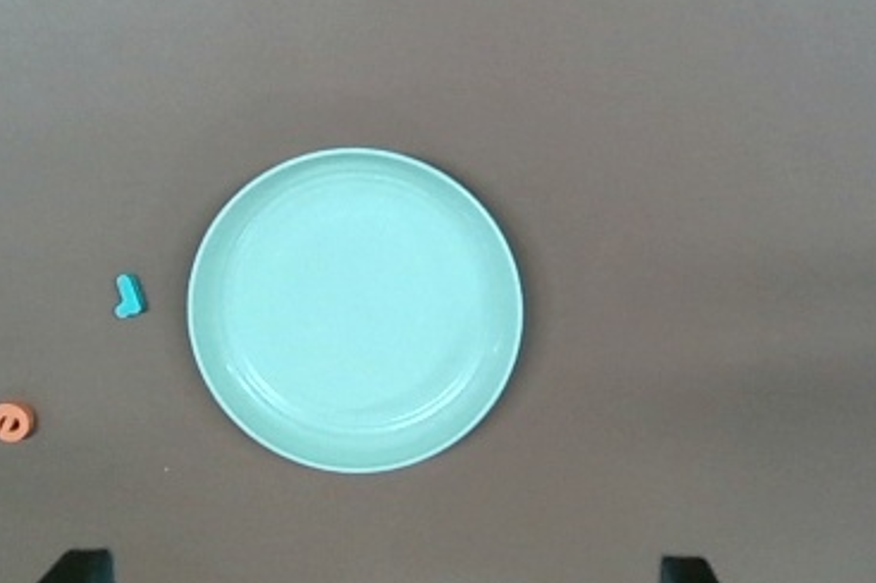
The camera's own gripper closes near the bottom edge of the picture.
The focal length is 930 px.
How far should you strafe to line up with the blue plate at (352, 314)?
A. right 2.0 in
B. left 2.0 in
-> B. left 2.0 in
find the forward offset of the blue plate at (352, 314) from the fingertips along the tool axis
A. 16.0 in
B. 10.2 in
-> A. 16.0 in
